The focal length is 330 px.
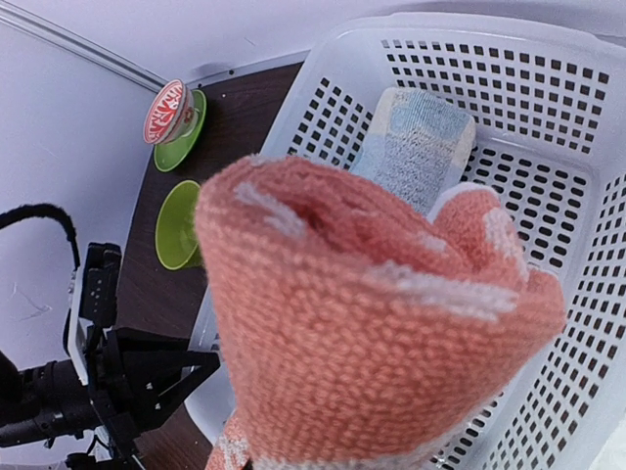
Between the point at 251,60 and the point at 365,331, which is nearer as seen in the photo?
the point at 365,331

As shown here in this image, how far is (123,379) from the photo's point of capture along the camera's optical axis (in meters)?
0.183

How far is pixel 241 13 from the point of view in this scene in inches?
13.90

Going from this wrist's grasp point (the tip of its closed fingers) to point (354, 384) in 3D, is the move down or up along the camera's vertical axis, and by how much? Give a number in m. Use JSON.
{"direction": "up", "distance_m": 0.027}

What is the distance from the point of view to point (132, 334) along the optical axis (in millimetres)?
227

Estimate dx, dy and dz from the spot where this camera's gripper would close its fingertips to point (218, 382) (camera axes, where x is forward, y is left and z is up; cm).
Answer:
(15.9, 8.5, -7.1)

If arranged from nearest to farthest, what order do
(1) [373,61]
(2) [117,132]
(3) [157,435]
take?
(1) [373,61], (3) [157,435], (2) [117,132]

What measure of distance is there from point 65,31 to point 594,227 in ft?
2.632

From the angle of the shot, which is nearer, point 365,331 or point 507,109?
point 365,331

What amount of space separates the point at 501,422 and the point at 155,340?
27.6 cm

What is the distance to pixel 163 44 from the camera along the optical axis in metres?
0.458

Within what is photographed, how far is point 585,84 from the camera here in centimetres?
13.9

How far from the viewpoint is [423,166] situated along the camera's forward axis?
0.234 meters

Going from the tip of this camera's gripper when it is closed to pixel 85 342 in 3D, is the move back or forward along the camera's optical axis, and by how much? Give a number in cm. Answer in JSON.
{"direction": "forward", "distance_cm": 8.7}

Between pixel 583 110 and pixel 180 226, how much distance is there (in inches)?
17.94

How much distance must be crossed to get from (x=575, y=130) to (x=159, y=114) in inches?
22.74

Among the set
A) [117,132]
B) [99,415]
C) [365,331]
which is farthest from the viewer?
[117,132]

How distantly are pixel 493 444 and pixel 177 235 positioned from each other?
1.406 ft

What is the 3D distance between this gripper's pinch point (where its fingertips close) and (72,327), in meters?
0.182

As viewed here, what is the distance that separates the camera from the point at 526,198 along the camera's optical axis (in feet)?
0.728

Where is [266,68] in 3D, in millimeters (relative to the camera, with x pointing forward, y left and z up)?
(444, 76, 242)

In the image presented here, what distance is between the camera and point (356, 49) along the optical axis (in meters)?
0.232

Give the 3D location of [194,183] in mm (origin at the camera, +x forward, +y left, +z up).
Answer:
(387, 152, 61)

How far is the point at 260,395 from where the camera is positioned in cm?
6.4

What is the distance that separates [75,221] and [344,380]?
0.673 meters

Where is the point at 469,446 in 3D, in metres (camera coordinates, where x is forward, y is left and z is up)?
(0.205, -0.119, -0.167)

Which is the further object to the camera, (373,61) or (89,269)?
(373,61)
